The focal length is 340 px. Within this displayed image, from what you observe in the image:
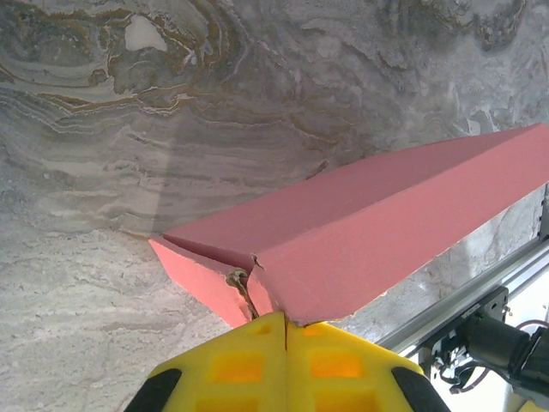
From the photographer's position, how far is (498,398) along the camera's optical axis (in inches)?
24.00

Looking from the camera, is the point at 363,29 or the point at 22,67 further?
the point at 363,29

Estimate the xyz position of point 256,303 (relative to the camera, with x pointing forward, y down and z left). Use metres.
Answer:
(0.105, 0.030, 0.007)

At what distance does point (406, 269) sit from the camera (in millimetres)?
123

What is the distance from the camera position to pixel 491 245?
1.542 feet

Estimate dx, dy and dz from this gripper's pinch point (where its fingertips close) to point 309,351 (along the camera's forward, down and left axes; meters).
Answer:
(-0.023, -0.005, -0.005)

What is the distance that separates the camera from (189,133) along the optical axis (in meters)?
0.20

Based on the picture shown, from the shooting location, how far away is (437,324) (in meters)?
0.42

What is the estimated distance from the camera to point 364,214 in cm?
12.0

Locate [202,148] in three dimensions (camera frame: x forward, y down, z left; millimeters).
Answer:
(211, -36, 48)

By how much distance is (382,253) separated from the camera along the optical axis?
0.12m

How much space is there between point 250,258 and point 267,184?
0.14 meters

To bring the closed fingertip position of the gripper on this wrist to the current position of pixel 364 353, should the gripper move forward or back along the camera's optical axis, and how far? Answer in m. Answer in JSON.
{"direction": "back", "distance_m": 0.025}

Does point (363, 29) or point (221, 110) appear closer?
point (221, 110)

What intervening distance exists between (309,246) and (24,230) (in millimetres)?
151

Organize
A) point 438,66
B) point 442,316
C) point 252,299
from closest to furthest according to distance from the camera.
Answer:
point 252,299 < point 438,66 < point 442,316

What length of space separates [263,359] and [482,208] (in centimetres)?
13.1

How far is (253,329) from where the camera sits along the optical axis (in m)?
0.08

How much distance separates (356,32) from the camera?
0.861 feet

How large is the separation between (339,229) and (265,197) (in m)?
0.11

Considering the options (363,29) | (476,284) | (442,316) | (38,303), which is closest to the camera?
(38,303)

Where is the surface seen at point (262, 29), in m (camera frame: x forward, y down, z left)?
(0.218, -0.115, 0.011)

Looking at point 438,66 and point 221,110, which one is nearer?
point 221,110

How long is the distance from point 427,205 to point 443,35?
27.0 cm

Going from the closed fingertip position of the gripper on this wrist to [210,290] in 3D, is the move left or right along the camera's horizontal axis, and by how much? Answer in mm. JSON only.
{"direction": "left", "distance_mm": 28}

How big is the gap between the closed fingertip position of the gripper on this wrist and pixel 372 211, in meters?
0.06

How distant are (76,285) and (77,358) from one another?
0.04 meters
